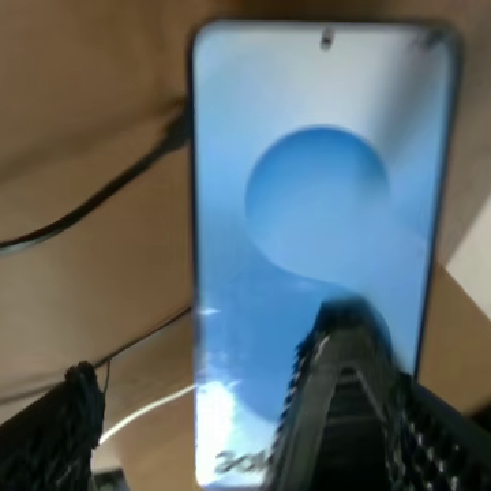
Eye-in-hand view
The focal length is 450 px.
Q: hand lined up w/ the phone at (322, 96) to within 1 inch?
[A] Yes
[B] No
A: [B]
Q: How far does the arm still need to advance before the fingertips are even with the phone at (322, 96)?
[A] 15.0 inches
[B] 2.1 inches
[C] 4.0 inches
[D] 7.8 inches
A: [B]
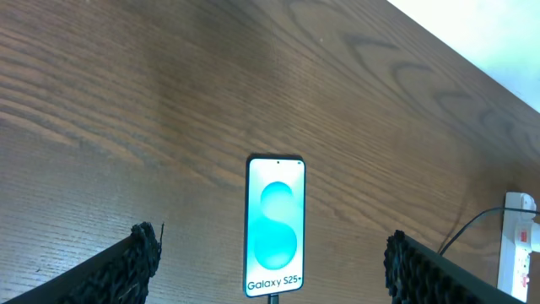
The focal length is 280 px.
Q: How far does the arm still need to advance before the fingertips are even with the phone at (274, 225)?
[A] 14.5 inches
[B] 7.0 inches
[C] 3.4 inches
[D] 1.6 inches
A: [B]
